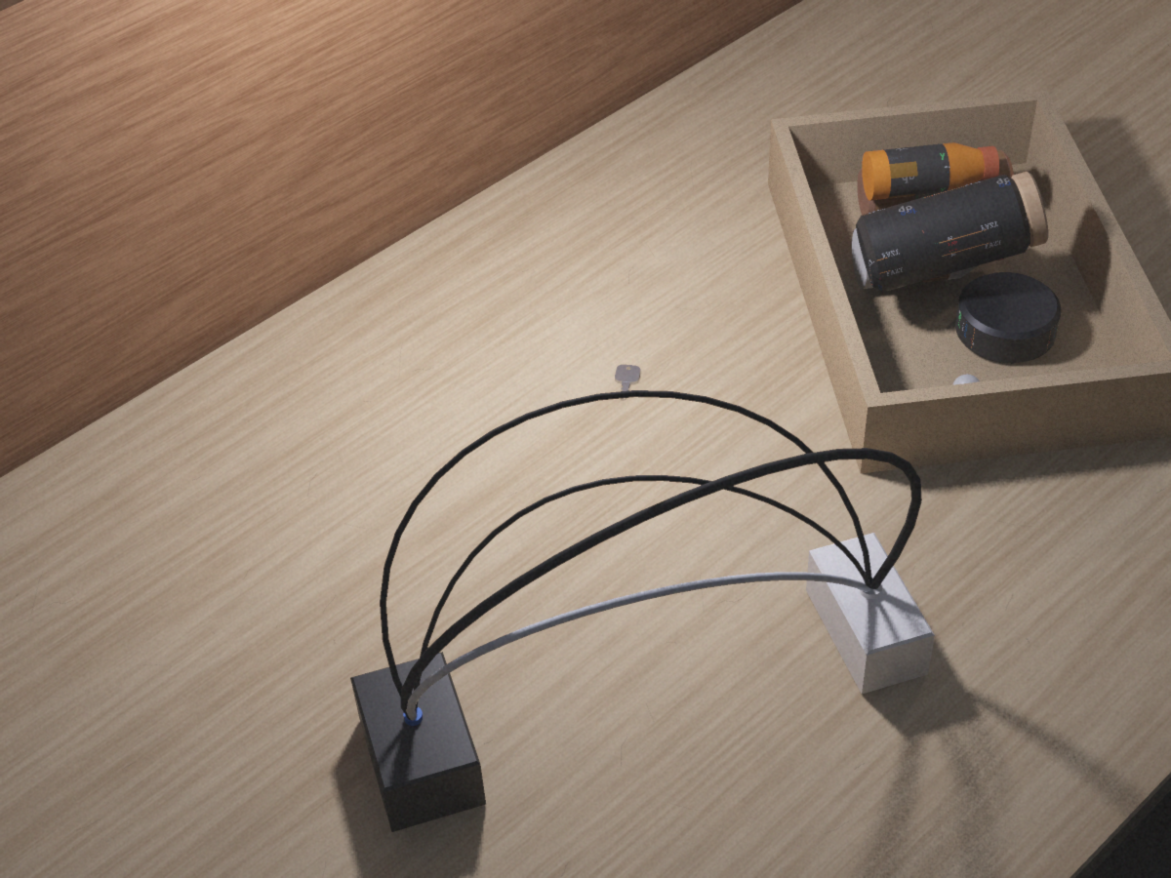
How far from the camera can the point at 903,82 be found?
5.812ft

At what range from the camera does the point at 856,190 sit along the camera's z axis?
5.406 ft

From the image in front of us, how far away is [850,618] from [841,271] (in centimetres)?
43.4

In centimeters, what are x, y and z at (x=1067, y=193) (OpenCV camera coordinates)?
(43.0, -21.9, 156.5)

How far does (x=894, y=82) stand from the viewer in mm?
1772

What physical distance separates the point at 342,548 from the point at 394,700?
0.659 feet

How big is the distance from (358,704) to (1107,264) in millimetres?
742

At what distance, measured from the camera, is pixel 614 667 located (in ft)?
4.186

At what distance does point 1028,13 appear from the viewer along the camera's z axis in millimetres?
1850

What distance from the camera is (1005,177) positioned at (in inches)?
57.07

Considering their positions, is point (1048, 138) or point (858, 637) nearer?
point (858, 637)

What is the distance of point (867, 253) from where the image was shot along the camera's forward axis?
4.759 feet

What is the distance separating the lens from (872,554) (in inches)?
50.27

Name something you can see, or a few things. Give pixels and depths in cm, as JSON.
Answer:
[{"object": "bottle", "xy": [925, 169], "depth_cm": 153.5}, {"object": "can", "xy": [1007, 317], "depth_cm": 146.6}]

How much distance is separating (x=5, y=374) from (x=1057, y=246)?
0.915m

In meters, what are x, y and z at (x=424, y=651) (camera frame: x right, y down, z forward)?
(-0.104, 0.138, 1.135)

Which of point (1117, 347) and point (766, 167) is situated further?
point (766, 167)

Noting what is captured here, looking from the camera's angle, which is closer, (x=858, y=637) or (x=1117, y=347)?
(x=858, y=637)
